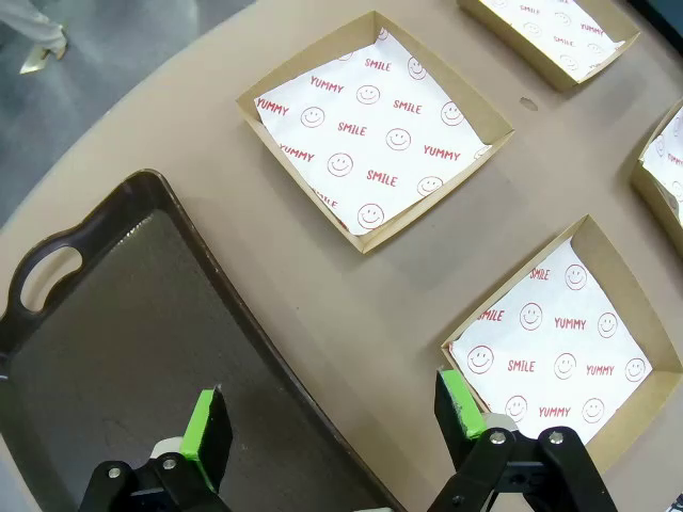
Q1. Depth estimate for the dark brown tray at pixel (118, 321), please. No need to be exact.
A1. 0.26 m

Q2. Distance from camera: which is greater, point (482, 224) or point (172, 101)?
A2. point (172, 101)

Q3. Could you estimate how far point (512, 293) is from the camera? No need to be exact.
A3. 0.24 m

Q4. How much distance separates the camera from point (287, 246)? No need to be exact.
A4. 0.26 m

